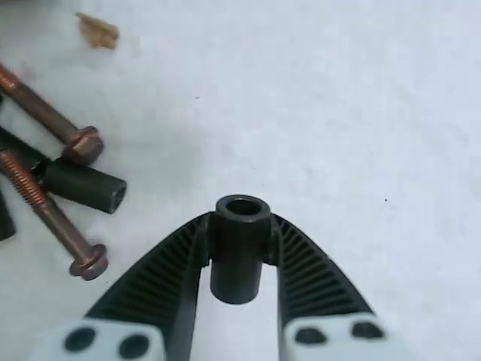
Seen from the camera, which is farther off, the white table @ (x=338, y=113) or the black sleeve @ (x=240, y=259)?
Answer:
the white table
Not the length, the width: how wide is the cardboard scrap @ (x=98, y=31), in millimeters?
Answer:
19 mm
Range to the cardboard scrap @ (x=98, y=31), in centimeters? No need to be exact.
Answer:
16 cm
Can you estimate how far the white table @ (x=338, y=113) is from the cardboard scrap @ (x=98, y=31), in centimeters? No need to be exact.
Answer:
12 cm
